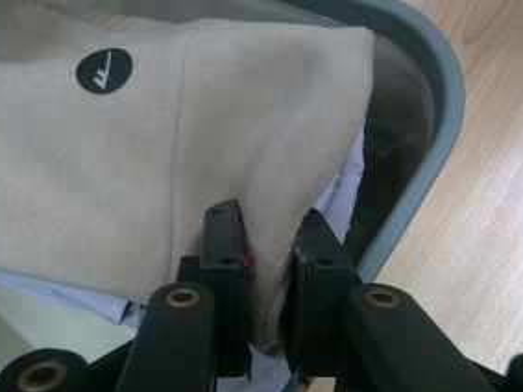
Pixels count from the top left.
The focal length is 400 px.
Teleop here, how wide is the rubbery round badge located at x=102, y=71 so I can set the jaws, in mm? 21
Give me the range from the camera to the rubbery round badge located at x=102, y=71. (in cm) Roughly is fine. 15
